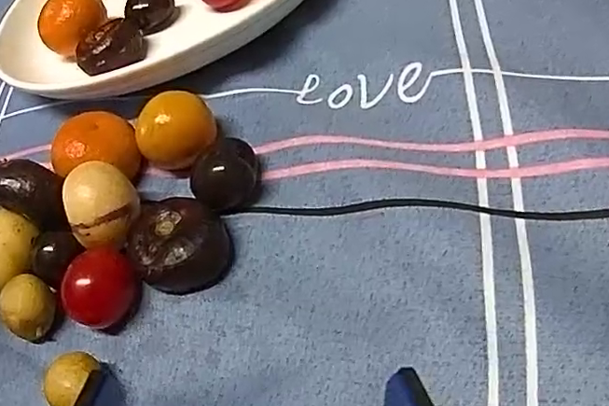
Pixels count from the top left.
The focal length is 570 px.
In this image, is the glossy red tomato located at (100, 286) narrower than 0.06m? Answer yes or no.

yes

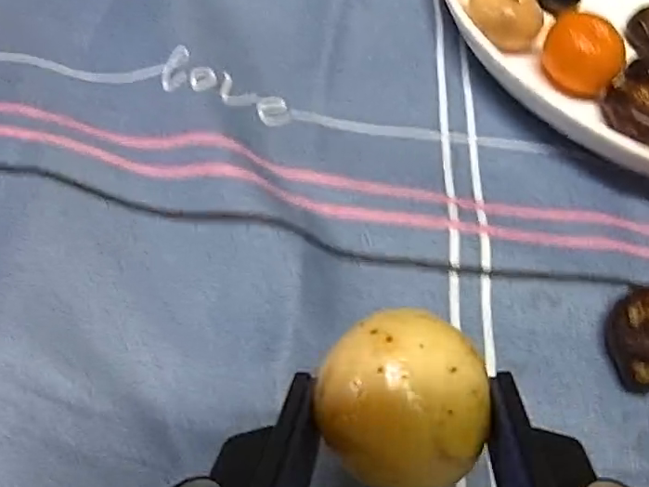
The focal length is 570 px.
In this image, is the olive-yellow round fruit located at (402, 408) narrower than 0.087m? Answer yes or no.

yes

